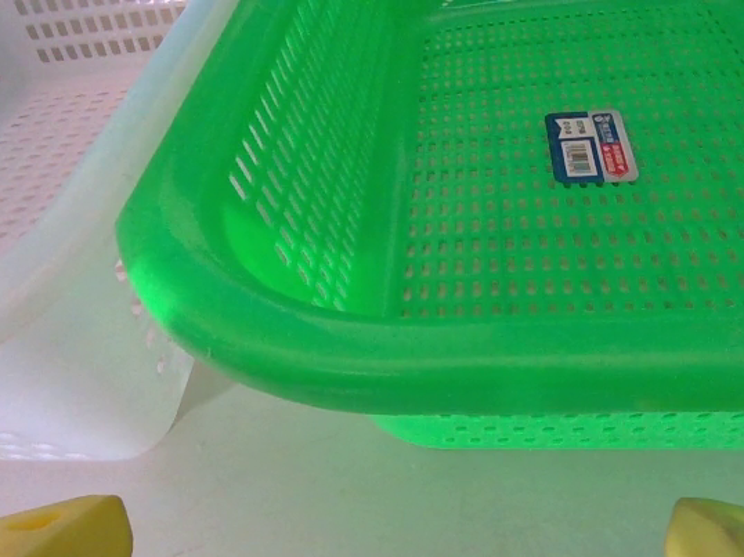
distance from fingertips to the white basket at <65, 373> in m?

About 0.08 metres.

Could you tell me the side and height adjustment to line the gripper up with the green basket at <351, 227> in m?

Left: 0.02 metres, then up: 0.01 metres.

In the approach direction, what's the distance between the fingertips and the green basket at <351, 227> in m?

About 0.14 metres.

